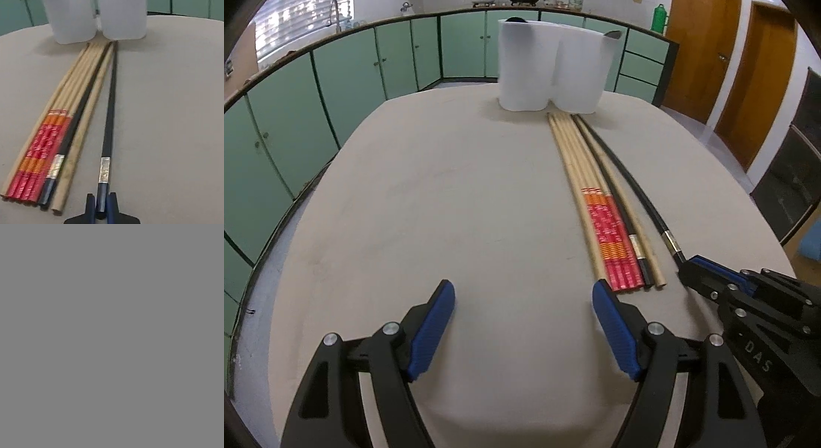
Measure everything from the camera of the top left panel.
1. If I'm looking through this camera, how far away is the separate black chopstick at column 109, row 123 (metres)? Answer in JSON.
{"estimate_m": 0.169}
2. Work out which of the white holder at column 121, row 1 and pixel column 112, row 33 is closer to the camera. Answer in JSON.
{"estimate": "white holder at column 121, row 1"}
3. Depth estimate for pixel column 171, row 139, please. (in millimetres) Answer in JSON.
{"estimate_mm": 154}
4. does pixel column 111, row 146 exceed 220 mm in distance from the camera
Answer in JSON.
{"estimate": false}
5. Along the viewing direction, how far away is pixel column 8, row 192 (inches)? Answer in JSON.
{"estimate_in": 5.1}
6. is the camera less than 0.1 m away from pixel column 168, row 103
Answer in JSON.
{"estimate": false}
